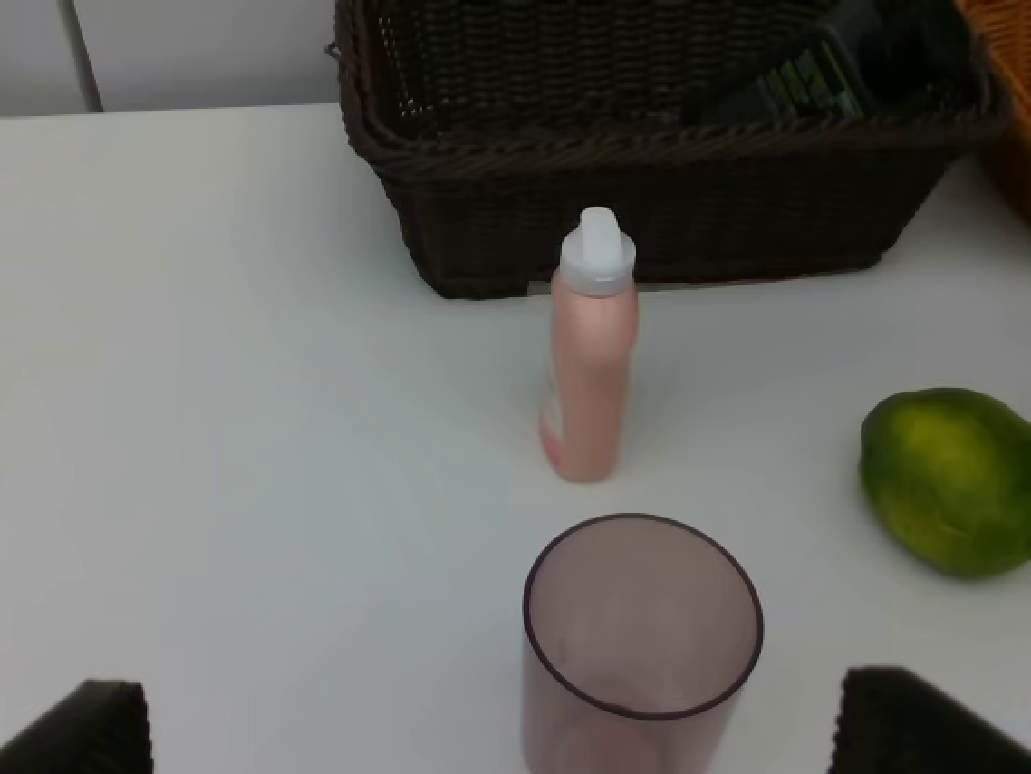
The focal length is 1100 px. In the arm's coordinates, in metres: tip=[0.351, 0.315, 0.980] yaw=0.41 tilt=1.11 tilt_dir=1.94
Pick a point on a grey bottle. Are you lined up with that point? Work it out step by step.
Grey bottle: pixel (834, 64)
Going straight down, the gripper lands: below the image
Error right in the image ~ 0.174 m
Error up in the image ~ 0.377 m
Image right, in the arm's axes = (cos(yaw), sin(yaw)) = (cos(0.41), sin(0.41)) = (0.917, 0.399)
Image up, in the arm's axes = (-sin(yaw), cos(yaw)) = (-0.399, 0.917)
Move = error right * image right + error up * image up = 0.174 * (0.917, 0.399) + 0.377 * (-0.399, 0.917) = (0.009, 0.415) m
Goal = tip + move = (0.351, 0.315) + (0.009, 0.415) = (0.360, 0.730) m
Distance to move = sqrt(0.009**2 + 0.415**2) = 0.415 m
Lined up (within 0.02 m)? 0.415 >= 0.02, so no
